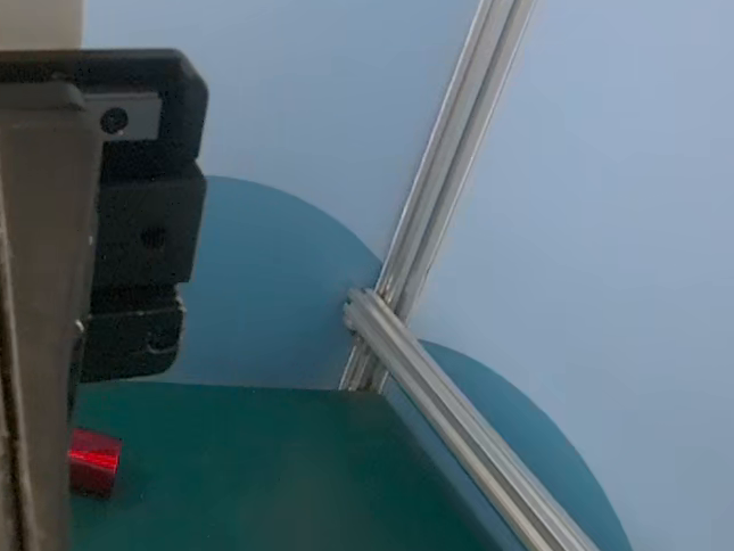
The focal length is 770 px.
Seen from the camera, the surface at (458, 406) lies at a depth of 78.8cm.
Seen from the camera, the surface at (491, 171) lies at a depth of 84.7cm.
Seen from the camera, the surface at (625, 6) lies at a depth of 73.3cm.
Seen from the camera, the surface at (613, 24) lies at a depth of 73.9cm.
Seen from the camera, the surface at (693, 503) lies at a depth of 65.8cm.
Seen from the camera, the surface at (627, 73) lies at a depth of 72.7cm.
